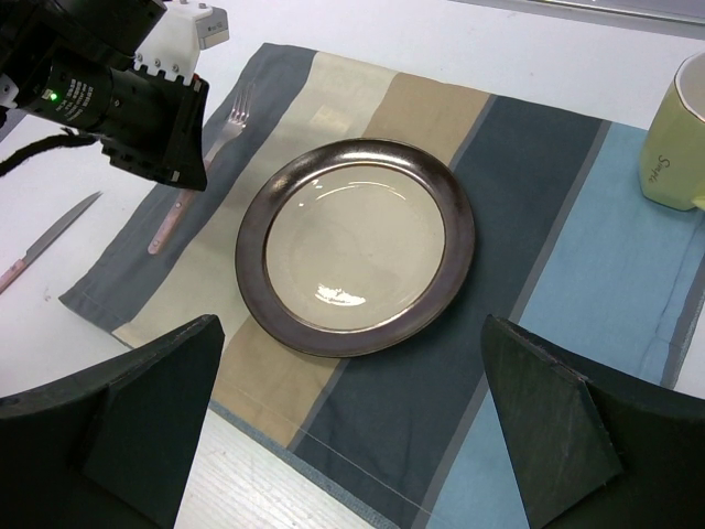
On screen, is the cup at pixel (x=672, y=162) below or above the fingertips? Above
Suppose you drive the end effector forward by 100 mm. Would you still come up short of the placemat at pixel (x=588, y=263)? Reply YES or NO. YES
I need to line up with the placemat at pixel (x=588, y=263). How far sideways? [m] Right: 0.201 m
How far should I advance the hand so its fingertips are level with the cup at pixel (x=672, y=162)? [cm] 19.0 cm
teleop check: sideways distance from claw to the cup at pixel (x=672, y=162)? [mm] Right: 244 mm
